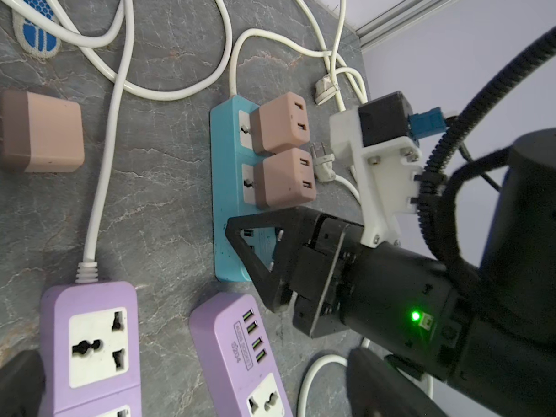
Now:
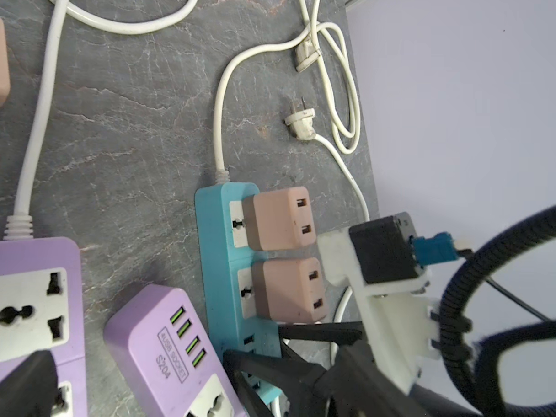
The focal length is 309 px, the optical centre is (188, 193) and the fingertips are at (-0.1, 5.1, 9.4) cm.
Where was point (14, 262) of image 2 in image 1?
[89, 303]
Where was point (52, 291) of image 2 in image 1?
[115, 327]
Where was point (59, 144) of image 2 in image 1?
[115, 198]
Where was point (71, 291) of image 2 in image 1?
[129, 327]
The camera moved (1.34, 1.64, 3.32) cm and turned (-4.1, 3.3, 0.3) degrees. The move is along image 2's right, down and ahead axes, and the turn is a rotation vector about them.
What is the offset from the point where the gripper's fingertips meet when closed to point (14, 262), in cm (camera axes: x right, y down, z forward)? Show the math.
Same point in image 1: (89, 303)
Lens distortion: small
With the camera's turn undone = (89, 303) rotated by (4.1, -3.3, -0.3) degrees = (72, 281)
Shift in x = 72 - 14 = 58 px
Pixels from centre = 72 - 188 = -116 px
Depth = (focal length * move right - pixels from centre * move ahead) / shift = (309 * 1.34 - (-116) * 3.32) / 58 = (414.06 - (-385.12)) / 58 = 799.18 / 58 = 13.8 cm
Right of the camera ≈ -7.8 cm
Down from the camera ≈ 2.9 cm
From the fingertips = (right, down, depth) - fingertips = (-7.8, 2.9, 13.8) - (-0.1, 5.1, 9.4) = (-7.7, -2.2, 4.4) cm
Between the fingers? no
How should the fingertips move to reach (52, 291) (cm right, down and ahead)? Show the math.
Same point in image 1: (115, 327)
Lens distortion: small
With the camera's turn undone = (115, 327) rotated by (4.1, -3.3, -0.3) degrees = (99, 304)
Shift in x = 99 - 52 = 47 px
Pixels from centre = 99 - 188 = -89 px
Depth = (focal length * move right - pixels from centre * move ahead) / shift = (309 * 1.34 - (-89) * 3.32) / 47 = (414.06 - (-295.48)) / 47 = 709.54 / 47 = 15.1 cm
Right of the camera ≈ -6.7 cm
Down from the camera ≈ 4.5 cm
From the fingertips = (right, down, depth) - fingertips = (-6.7, 4.5, 15.1) - (-0.1, 5.1, 9.4) = (-6.6, -0.6, 5.7) cm
Between the fingers? no
